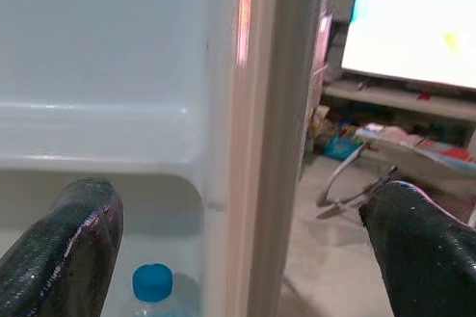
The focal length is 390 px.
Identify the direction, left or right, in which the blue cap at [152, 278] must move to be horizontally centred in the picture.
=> right
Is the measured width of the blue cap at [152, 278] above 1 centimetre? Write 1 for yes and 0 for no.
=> 1
